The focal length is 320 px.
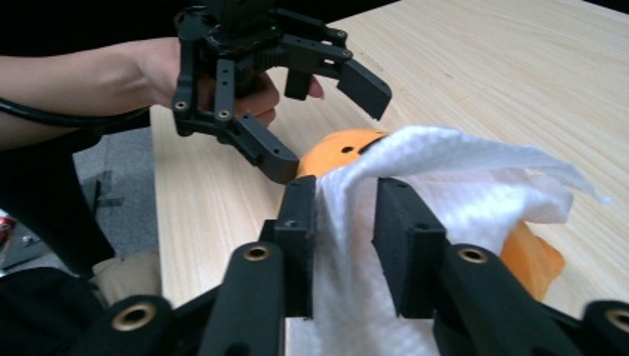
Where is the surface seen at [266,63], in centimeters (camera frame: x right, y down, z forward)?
(-3.2, -7.8, 21.8)

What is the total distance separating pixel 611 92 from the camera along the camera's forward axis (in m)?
0.313

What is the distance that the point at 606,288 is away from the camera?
0.199 m

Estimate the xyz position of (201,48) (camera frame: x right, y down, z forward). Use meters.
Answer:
(-0.071, -0.082, 0.203)

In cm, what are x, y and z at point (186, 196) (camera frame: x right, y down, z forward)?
(-12.1, 1.8, 30.4)

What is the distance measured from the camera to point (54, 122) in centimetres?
28.8

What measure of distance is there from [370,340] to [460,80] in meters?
0.349

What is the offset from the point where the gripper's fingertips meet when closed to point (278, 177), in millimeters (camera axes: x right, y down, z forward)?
(-28, -7, 58)

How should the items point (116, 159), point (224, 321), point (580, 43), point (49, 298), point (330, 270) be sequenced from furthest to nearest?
point (116, 159) → point (580, 43) → point (49, 298) → point (330, 270) → point (224, 321)

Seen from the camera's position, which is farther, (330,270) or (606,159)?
(606,159)

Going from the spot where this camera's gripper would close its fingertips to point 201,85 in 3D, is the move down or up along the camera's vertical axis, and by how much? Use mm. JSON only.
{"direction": "up", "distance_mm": 66}

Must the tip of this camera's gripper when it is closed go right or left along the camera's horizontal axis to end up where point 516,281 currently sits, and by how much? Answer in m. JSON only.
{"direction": "right", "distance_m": 0.028}

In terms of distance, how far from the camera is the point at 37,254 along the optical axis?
1.051 meters

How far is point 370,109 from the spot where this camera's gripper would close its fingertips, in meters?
0.128

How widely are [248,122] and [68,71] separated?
207 mm

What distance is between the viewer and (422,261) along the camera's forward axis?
0.070 metres

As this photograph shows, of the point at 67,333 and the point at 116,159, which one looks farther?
the point at 116,159

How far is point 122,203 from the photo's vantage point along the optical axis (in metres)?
1.230

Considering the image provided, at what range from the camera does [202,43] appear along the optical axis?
0.202 m

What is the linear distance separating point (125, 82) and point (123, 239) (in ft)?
3.368

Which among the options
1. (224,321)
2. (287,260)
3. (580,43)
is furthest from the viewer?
(580,43)

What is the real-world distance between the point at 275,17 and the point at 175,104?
10.1 centimetres

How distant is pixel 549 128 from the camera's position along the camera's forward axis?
29.4cm

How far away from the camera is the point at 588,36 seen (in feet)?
1.259

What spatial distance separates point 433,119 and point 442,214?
0.240 meters

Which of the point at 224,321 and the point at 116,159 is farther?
the point at 116,159

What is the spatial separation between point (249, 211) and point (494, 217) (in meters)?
0.213
